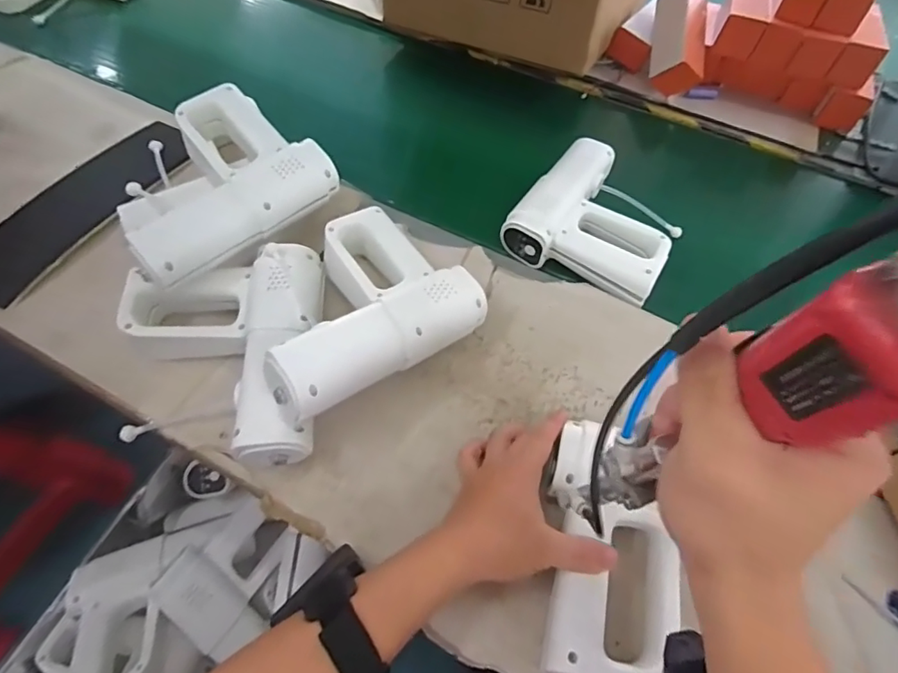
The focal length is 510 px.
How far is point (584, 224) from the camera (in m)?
0.61
